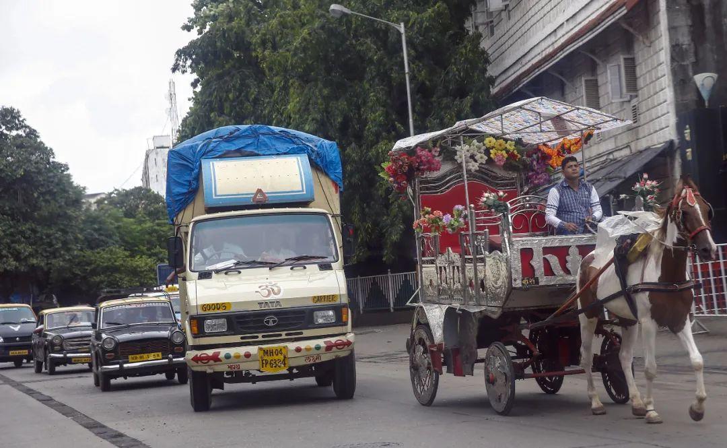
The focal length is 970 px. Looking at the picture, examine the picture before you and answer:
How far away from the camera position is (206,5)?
43.5 meters

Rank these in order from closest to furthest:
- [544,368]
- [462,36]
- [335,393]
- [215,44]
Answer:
1. [544,368]
2. [335,393]
3. [462,36]
4. [215,44]

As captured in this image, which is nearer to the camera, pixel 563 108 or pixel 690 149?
pixel 563 108

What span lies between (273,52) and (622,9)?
15158mm

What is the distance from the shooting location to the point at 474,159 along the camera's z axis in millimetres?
13141

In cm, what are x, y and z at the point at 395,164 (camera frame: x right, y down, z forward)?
(41, -78, 1254)

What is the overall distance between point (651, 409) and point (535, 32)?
774 inches

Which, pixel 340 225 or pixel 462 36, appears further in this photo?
pixel 462 36

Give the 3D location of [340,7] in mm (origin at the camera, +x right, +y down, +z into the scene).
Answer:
(-662, -6164, 27562)

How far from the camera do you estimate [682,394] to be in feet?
36.6

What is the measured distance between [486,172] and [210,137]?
13.5 feet

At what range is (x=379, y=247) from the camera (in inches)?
1297

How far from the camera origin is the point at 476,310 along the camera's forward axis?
33.0ft

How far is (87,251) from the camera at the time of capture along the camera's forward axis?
58.6m

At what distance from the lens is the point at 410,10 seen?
1161 inches

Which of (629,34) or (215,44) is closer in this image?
(629,34)

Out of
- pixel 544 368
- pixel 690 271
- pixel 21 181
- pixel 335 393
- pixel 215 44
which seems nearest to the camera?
pixel 690 271

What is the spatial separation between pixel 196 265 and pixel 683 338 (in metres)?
6.86

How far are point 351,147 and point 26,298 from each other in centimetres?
3702

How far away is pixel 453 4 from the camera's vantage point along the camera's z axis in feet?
101

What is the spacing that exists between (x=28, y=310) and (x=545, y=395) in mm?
24564

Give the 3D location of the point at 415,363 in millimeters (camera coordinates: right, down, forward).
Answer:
(640, 1710, 11859)

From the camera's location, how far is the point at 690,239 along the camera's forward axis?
313 inches
